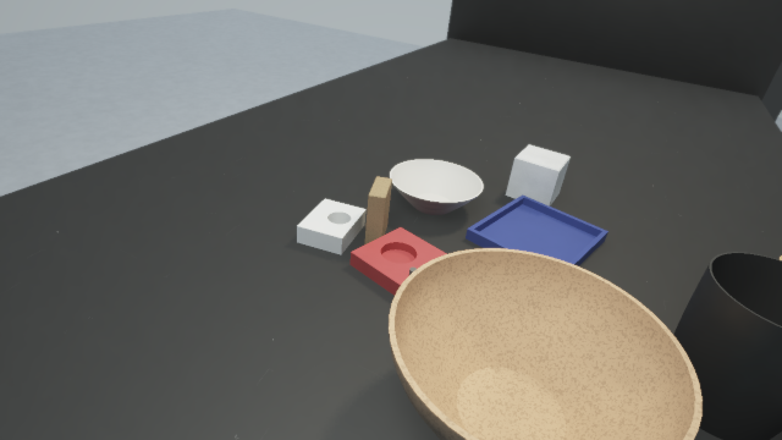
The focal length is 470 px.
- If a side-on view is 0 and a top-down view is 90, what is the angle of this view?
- ~31 degrees
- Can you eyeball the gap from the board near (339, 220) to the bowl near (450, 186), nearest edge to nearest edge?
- ~0.044 m
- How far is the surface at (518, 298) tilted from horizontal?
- ~55 degrees
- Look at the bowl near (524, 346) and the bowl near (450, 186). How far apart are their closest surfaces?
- ~0.147 m
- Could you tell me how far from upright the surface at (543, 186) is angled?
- ~0 degrees
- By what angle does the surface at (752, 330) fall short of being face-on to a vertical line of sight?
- ~90 degrees
